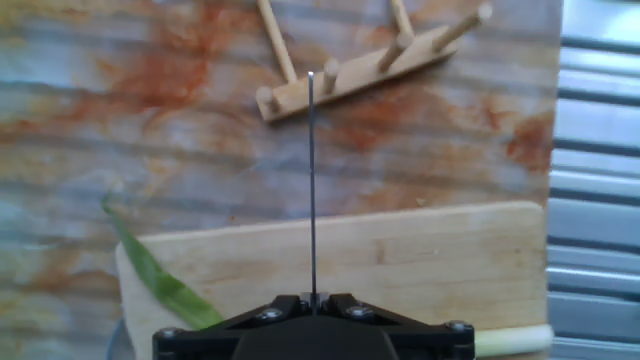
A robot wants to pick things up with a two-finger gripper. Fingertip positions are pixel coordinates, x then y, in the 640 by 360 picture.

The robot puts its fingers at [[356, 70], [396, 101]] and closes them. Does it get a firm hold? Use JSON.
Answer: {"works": false, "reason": "misses"}

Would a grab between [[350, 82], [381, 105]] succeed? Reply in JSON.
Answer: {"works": false, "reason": "misses"}

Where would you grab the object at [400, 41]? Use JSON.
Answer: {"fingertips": [[374, 40], [408, 69]]}

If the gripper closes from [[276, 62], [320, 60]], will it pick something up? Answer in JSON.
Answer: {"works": false, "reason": "finger_hits_object"}

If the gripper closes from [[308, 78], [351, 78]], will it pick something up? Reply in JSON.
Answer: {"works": true}

